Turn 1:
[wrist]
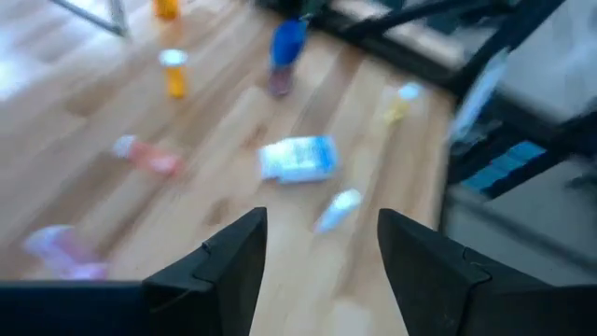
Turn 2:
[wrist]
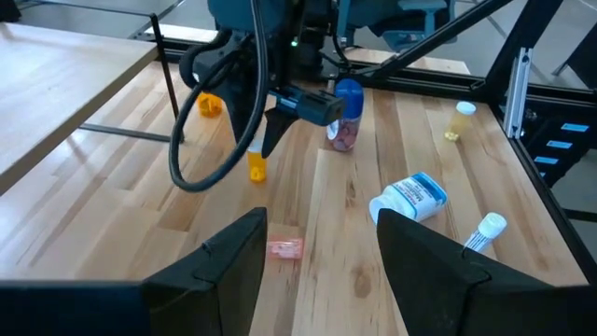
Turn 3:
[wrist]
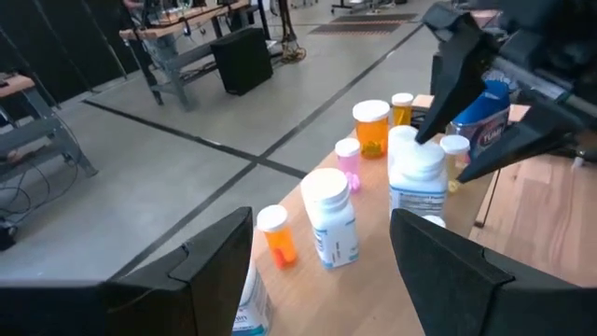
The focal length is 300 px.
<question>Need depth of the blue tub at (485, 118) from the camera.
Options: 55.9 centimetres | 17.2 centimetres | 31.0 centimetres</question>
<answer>31.0 centimetres</answer>
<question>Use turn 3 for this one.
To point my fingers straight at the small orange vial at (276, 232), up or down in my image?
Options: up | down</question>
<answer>down</answer>
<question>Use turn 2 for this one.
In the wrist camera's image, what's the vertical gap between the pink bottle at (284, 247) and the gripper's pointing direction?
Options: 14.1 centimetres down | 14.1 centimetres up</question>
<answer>14.1 centimetres down</answer>
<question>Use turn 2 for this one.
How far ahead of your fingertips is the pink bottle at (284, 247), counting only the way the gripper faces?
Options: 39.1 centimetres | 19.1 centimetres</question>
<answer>19.1 centimetres</answer>
